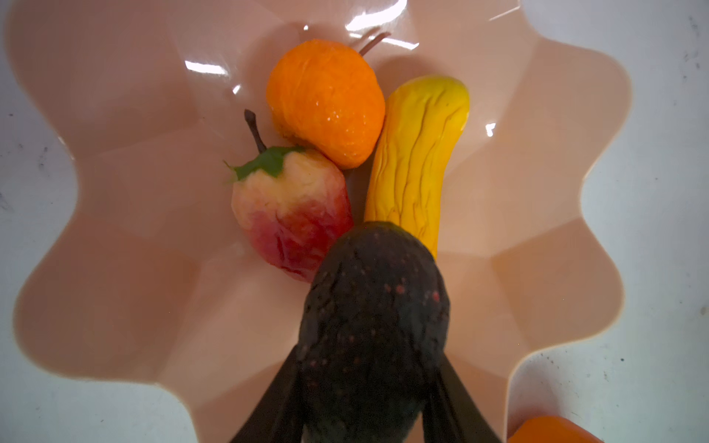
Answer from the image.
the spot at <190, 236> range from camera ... 12 cm
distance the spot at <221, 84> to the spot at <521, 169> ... 17 cm
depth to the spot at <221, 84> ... 12 cm
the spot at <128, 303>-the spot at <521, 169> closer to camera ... the spot at <128, 303>
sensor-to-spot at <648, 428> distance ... 21 cm
